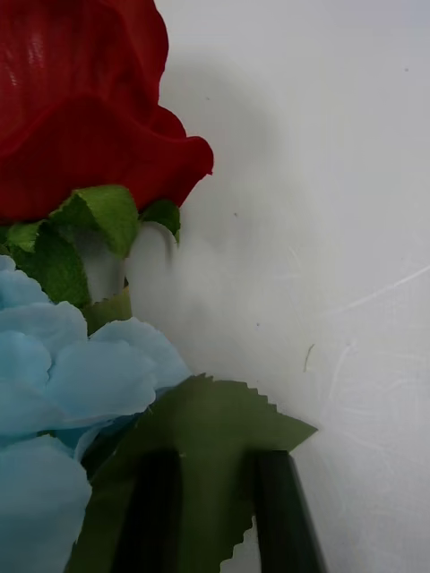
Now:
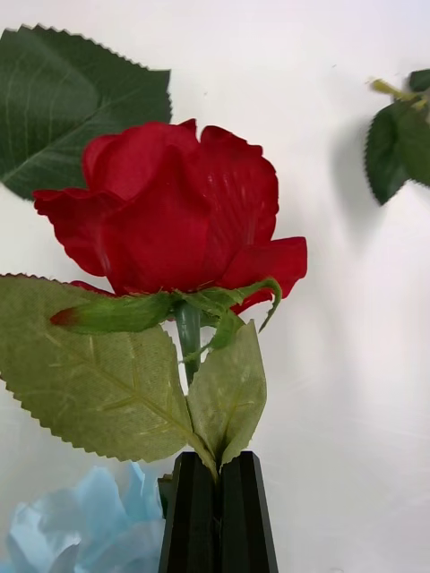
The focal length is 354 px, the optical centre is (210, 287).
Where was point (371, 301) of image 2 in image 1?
out of view
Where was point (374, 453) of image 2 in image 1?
out of view
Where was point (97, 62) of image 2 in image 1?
out of view
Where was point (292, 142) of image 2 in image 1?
out of view
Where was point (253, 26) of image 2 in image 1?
out of view
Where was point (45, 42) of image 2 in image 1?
out of view
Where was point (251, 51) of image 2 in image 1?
out of view
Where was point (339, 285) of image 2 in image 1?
out of view
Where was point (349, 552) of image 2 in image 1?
out of view
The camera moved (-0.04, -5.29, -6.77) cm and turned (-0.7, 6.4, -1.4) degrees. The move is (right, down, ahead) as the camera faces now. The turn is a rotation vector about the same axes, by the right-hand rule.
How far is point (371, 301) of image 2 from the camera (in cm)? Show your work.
Same point in image 1: out of view, so can't triangulate
Depth by eye ≈ 18.7 cm
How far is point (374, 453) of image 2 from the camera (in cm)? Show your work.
Same point in image 1: out of view, so can't triangulate
Depth by eye ≈ 17.9 cm
